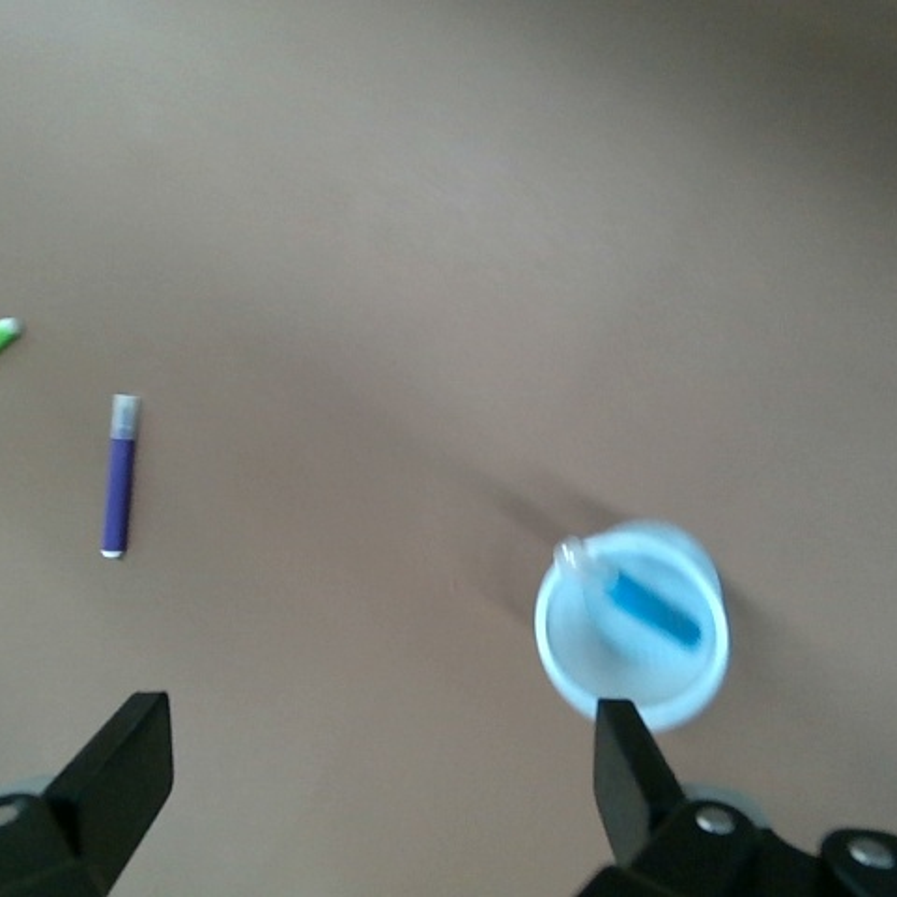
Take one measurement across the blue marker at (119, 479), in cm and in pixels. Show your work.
True size: about 13.2 cm
Opposite edges: (113, 558), (127, 394)
Apparent size = sqrt((127 - 113)^2 + (558 - 394)^2) = 165 px
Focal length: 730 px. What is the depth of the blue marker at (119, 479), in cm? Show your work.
Distance from the camera = focal length * true size / apparent size = 730 * 13.2 / 165 = 58.4 cm
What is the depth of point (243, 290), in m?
0.536
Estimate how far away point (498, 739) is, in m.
0.469
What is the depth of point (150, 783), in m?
0.140
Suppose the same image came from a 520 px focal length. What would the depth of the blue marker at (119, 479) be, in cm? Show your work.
Distance from the camera = focal length * true size / apparent size = 520 * 13.2 / 165 = 41.6 cm
